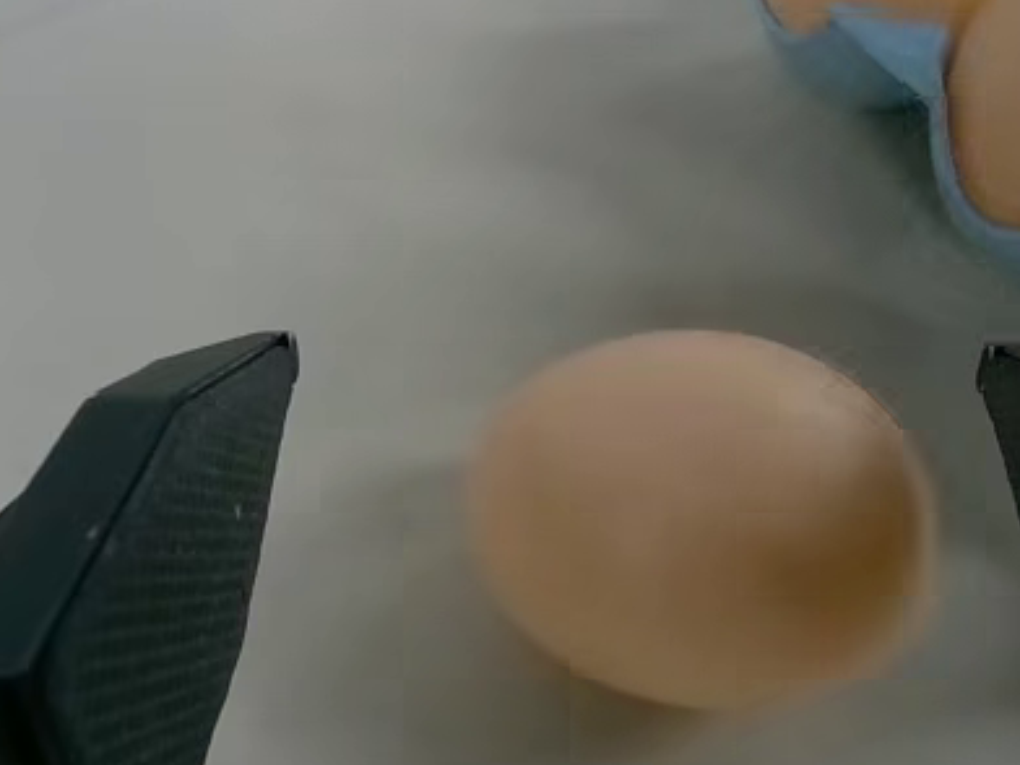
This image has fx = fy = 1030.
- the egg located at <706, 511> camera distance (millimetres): 95
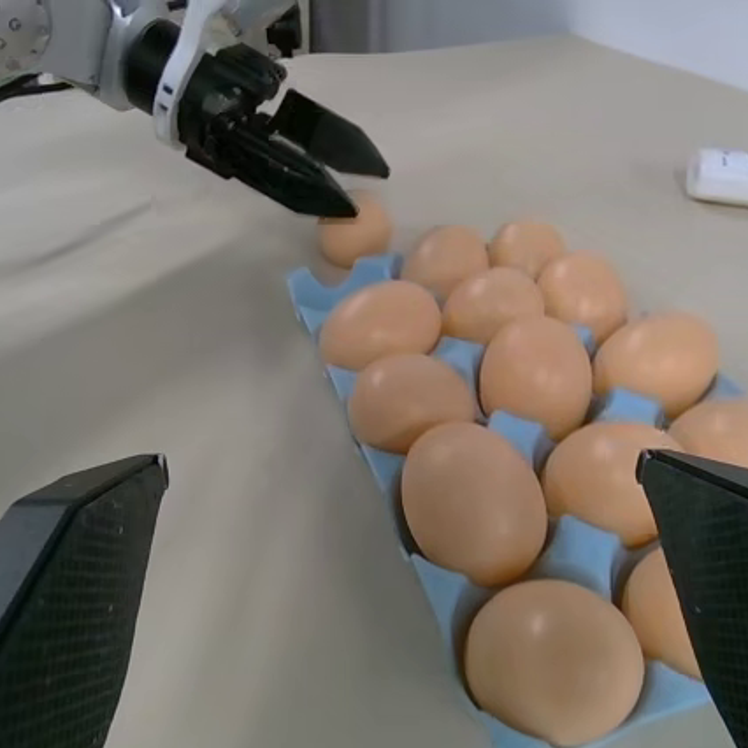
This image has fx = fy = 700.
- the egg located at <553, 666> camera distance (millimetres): 174
